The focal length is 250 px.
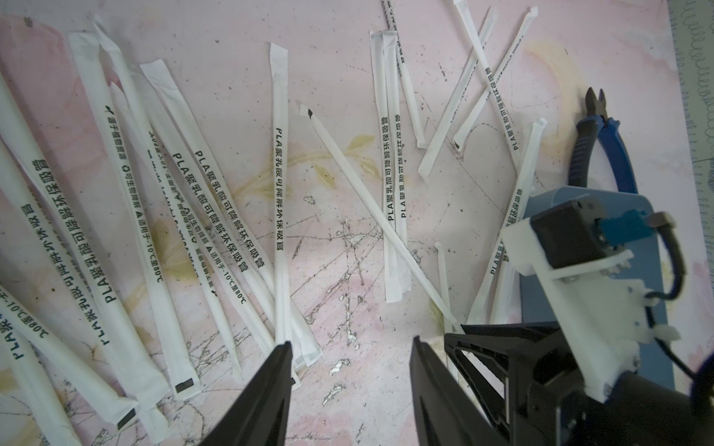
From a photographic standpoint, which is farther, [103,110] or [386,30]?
[386,30]

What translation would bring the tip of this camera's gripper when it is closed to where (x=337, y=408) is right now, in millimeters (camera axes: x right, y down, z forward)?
(-12, 93, 106)

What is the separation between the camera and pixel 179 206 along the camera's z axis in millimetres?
175

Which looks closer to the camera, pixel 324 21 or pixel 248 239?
pixel 248 239

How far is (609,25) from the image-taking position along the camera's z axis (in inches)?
15.29

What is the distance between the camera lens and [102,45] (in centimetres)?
17.1

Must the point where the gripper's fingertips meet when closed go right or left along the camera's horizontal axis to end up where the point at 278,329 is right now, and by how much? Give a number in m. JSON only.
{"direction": "left", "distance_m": 0.054}

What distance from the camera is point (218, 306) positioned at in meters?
0.18

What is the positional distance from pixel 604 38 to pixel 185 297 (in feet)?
2.05

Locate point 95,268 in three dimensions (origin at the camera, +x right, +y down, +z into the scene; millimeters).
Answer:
(-165, 30, 159)

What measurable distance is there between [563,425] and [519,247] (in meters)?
0.08

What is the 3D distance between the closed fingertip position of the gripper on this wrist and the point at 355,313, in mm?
121

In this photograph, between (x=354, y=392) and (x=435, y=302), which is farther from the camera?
(x=435, y=302)

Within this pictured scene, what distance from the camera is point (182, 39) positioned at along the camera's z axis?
190 mm

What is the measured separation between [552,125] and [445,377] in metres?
0.37

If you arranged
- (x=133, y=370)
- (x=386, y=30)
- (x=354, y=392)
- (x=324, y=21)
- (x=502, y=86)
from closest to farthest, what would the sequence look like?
(x=133, y=370), (x=354, y=392), (x=324, y=21), (x=386, y=30), (x=502, y=86)

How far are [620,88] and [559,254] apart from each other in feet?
1.45

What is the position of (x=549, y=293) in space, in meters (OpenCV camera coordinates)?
(0.105, 0.037, 0.132)

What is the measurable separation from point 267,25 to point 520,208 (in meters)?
0.30

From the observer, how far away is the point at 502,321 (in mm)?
260

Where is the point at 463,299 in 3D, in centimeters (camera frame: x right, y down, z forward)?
(11.0, 7.6, 25.0)

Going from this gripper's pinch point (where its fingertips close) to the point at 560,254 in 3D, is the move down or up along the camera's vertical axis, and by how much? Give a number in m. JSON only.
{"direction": "up", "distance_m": 0.033}

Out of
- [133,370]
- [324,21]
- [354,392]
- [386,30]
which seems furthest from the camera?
[386,30]

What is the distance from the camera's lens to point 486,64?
289mm

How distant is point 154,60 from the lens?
0.18 m

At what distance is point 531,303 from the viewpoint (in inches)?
10.55

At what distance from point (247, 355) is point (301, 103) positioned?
0.632ft
